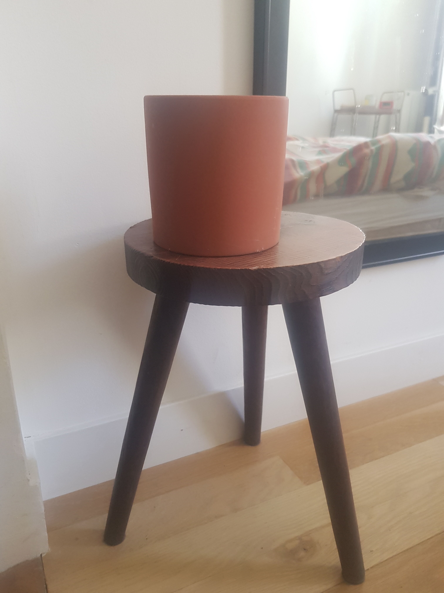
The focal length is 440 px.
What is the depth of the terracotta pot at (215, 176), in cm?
47.4
